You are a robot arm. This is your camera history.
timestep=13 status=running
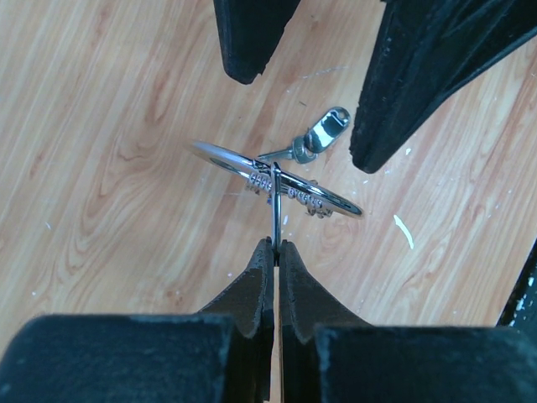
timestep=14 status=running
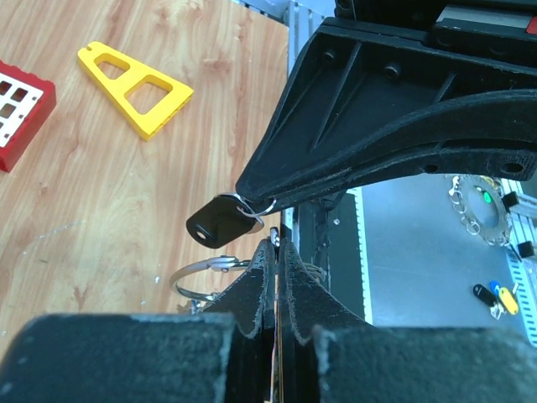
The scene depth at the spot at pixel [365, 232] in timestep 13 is 13 inches.
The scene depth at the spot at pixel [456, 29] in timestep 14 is 5 inches.
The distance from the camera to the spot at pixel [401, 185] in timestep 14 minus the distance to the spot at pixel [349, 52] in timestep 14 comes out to 18 inches.
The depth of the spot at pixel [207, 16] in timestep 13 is 13 inches.
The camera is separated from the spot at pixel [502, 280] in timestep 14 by 24 inches.
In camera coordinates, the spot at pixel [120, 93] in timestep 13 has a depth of 13 inches.
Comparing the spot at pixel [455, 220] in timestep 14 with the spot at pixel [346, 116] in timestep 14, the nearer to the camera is the spot at pixel [346, 116] in timestep 14.
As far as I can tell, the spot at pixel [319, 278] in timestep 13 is 13 inches from the camera.
